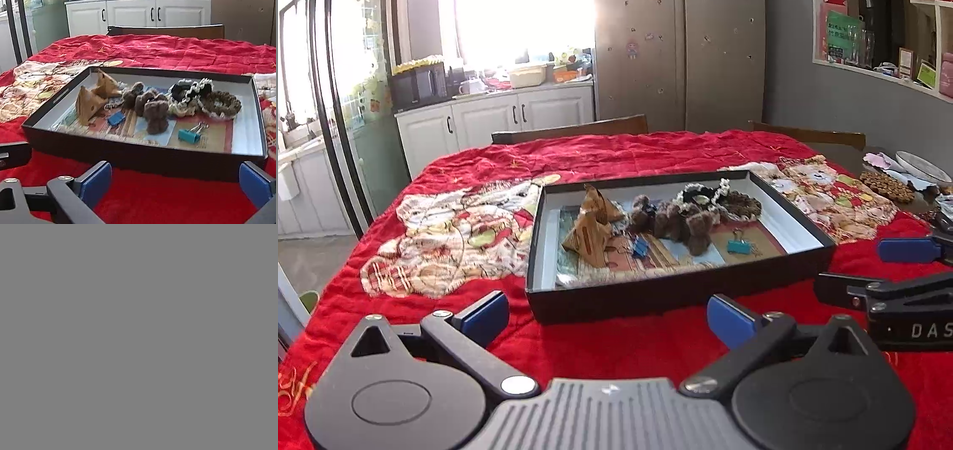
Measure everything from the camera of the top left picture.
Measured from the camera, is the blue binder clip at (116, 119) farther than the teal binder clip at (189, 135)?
Yep
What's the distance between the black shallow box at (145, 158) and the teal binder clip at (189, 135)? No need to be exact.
approx 8 centimeters
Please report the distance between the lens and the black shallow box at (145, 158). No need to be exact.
27 centimeters.
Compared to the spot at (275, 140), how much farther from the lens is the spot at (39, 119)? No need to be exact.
The spot at (39, 119) is farther by 6 centimeters.
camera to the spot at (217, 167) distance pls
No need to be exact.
Its depth is about 25 centimeters.
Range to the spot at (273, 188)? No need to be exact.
Approximately 9 centimeters.
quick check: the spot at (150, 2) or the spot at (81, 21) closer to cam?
The spot at (150, 2) sits closer.
